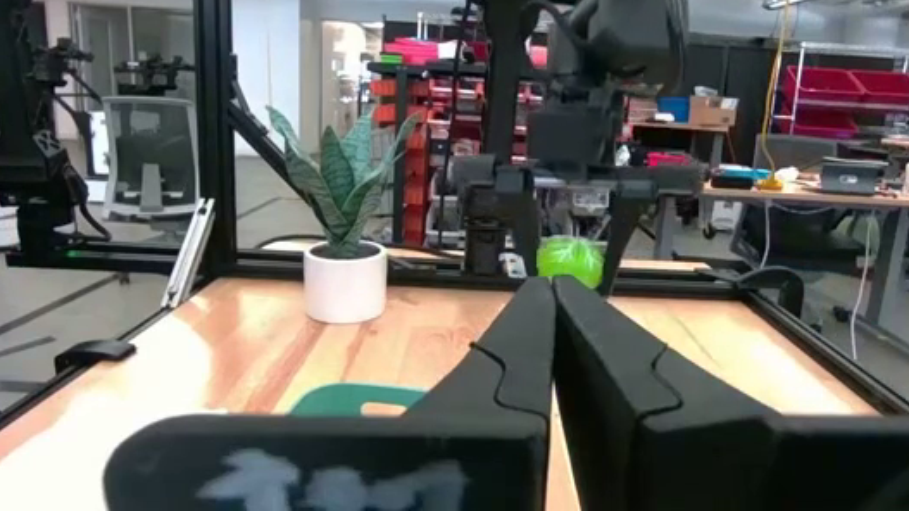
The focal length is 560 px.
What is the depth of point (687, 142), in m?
3.660
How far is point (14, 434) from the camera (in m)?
0.402
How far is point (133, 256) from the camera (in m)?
0.762
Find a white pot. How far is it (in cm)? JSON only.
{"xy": [344, 280], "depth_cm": 62.7}
